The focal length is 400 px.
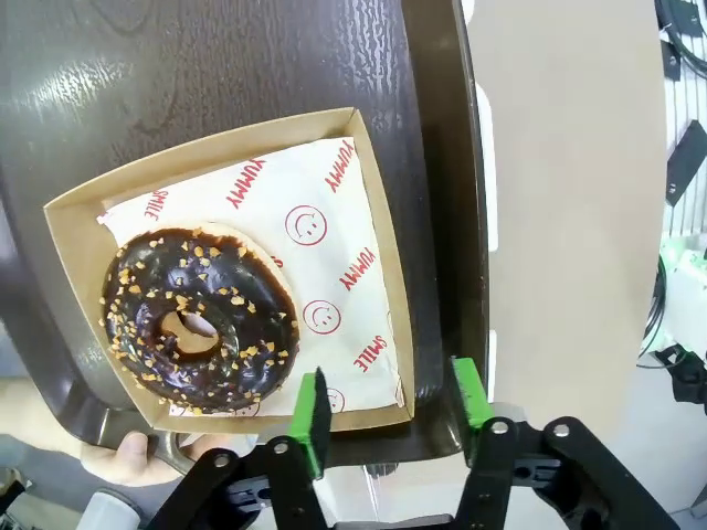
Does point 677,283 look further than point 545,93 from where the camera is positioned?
Yes

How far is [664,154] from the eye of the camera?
379 mm

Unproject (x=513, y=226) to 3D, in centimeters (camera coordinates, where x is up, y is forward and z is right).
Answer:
(5.2, 42.1, 18.7)

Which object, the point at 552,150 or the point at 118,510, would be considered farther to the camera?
the point at 118,510

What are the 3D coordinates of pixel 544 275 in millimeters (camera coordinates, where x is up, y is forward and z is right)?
(-2, 449, 242)

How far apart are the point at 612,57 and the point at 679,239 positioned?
17.24 inches

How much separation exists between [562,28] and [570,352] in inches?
16.59

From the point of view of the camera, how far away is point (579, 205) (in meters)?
0.418

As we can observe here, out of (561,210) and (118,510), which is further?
(118,510)

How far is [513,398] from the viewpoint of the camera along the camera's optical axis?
20.41 inches

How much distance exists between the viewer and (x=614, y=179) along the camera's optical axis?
0.404 m

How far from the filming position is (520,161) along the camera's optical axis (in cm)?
39.3

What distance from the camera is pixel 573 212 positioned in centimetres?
42.1

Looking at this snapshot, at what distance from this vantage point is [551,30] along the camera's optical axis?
13.30 inches

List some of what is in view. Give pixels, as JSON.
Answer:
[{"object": "dark tray", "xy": [221, 66]}, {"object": "chocolate donut", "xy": [199, 330]}, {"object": "cardboard box", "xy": [370, 239]}]

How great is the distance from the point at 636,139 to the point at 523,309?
0.864ft

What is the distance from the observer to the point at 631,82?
0.352 meters

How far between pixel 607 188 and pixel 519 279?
0.162 meters
